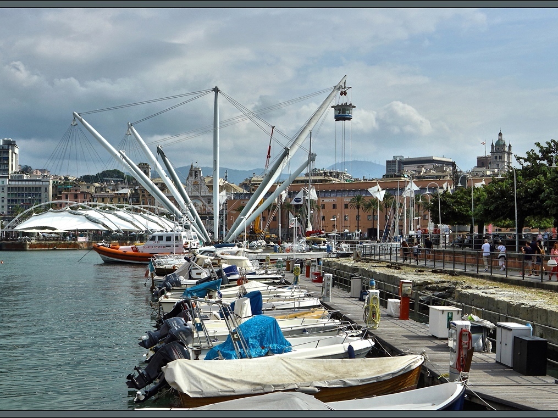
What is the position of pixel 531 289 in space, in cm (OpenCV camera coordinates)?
(950, 304, 2250)

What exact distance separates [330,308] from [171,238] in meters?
46.3

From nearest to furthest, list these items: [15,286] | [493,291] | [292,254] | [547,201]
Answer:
[493,291] → [547,201] → [15,286] → [292,254]

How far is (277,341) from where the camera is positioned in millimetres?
13773

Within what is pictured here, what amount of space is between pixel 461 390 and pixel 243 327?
5.13 m

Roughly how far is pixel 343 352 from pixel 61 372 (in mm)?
8833

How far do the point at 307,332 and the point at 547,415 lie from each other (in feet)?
30.9

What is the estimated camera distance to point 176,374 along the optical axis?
11142 mm

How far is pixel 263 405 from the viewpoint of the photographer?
31.1 feet

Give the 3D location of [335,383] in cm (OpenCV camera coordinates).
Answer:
(111, 342, 1175)

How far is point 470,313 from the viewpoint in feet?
68.8

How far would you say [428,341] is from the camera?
51.0 ft

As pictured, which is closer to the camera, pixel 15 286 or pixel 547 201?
pixel 547 201

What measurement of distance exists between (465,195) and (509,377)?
176 feet

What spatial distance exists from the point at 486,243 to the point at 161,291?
1770 cm

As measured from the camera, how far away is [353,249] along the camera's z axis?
6671 centimetres

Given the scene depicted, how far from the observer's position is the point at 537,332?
691 inches

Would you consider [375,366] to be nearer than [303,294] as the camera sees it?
Yes

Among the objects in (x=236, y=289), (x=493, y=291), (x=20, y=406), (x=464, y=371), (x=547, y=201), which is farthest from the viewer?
(x=547, y=201)

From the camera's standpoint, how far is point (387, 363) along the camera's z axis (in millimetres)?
12226

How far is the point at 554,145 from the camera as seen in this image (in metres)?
41.3

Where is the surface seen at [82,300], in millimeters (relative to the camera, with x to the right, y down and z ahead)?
(-11950, 5542, 36274)

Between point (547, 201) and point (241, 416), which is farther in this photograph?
point (547, 201)
